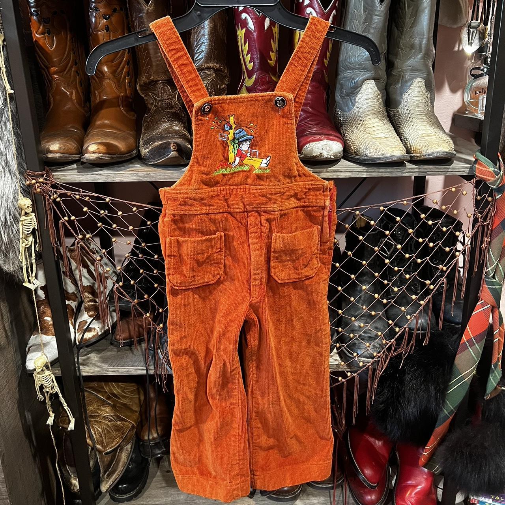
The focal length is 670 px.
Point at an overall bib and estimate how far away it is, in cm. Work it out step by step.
Position in the image: (249, 286)
Edges: (246, 494), (309, 21)
Size in the image = √((309 − 246)² + (494 − 21)²) = 477 px
Real size ≈ 73.3 cm
Distance from the camera = focal length × real size / size in the image = 670 × 73.3 / 477 = 103.0 cm
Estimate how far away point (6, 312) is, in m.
1.123
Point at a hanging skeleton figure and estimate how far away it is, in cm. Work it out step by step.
Position in the image: (28, 243)
Edges: (25, 196), (30, 288)
Size in the image = √((30 − 25)² + (288 − 196)²) = 92 px
Real size ≈ 14.3 cm
Distance from the camera = focal length × real size / size in the image = 670 × 14.3 / 92 = 104.1 cm
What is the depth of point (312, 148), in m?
1.019
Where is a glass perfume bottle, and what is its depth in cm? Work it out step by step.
Position in the image: (476, 90)
Edges: (473, 113), (483, 58)
Size in the image = √((483 − 473)² + (113 − 58)²) = 56 px
Real size ≈ 9.8 cm
Distance from the camera = focal length × real size / size in the image = 670 × 9.8 / 56 = 117.3 cm
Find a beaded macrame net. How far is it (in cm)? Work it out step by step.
Position in the image: (363, 274)
Edges: (55, 250), (465, 281)
Size in the image = √((465 − 55)² + (281 − 250)²) = 411 px
Real size ≈ 70.0 cm
Distance from the camera = focal length × real size / size in the image = 670 × 70.0 / 411 = 114.1 cm
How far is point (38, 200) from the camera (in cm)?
103.3
